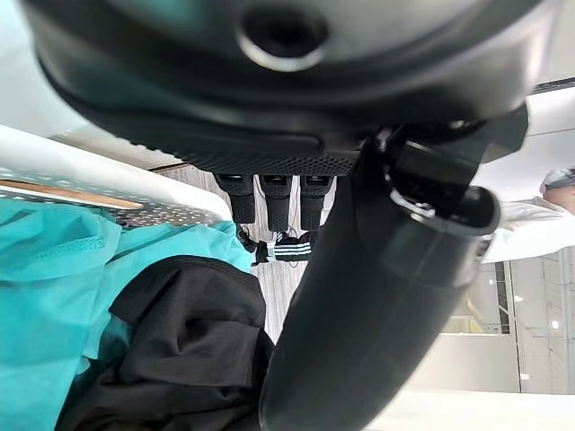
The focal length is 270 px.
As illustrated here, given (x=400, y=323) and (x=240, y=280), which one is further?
(x=240, y=280)

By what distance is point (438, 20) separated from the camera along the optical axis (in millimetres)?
38

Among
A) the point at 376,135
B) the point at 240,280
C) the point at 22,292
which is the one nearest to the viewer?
the point at 376,135

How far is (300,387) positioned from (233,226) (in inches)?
8.31

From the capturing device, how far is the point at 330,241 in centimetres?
6.3

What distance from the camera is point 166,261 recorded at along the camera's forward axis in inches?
7.95

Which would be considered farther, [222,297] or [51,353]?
[222,297]

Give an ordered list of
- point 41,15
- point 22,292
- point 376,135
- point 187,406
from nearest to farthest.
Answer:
point 41,15 < point 376,135 < point 22,292 < point 187,406

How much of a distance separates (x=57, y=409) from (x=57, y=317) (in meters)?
0.057

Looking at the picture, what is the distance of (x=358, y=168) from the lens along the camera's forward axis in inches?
2.37

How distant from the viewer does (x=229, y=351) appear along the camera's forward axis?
0.767 ft

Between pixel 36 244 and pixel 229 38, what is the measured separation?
175 millimetres

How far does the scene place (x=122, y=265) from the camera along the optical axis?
0.176 metres

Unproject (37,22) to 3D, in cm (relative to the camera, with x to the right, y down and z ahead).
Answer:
(-4.0, -3.1, 4.0)

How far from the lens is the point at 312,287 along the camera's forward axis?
69 millimetres

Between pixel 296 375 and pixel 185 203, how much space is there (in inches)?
6.88

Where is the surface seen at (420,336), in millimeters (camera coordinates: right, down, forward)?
(28, 25, 63)

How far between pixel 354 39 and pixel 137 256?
191 millimetres

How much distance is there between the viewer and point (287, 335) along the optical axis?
79mm

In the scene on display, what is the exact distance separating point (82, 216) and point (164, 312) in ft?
0.268

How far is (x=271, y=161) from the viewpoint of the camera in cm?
7.8

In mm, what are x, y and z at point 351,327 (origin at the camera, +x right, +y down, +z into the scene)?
(12, 24, 64)

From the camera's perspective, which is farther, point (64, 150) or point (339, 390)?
point (64, 150)
